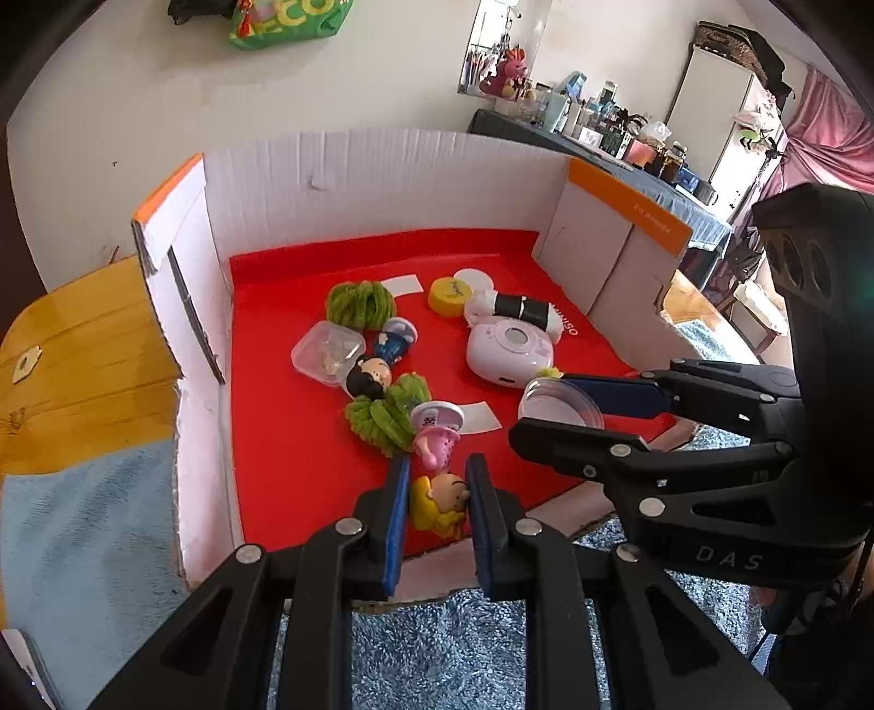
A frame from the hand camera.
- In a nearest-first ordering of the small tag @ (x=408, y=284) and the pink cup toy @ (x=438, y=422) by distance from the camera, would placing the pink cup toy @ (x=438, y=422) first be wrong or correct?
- correct
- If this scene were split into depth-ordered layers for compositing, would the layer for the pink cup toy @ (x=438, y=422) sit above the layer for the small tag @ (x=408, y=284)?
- yes
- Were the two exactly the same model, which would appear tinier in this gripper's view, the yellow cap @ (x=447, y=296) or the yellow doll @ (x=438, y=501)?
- the yellow cap
